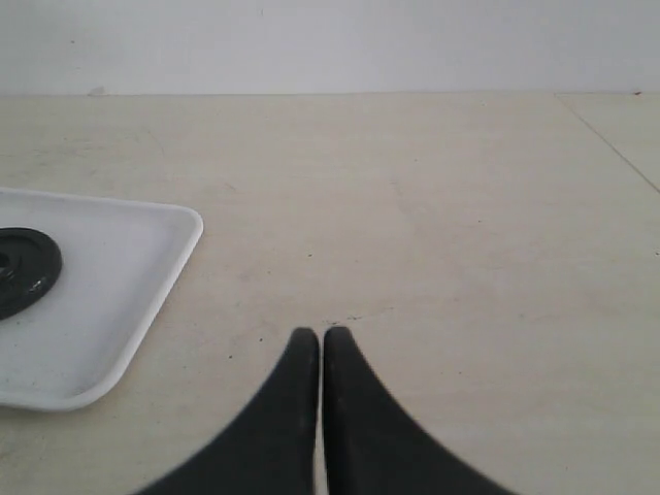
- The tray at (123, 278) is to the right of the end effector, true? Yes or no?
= No
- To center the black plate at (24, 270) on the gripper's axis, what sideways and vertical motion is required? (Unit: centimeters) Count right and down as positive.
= [-20.7, 8.0]
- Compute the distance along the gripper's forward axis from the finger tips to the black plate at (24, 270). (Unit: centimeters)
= 22.2
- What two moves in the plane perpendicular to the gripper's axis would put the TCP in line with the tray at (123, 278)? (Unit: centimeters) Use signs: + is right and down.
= [-14.6, 9.3]
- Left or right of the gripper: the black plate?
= left
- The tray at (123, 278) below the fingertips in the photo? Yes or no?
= No
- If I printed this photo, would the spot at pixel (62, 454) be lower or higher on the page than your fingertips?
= Lower
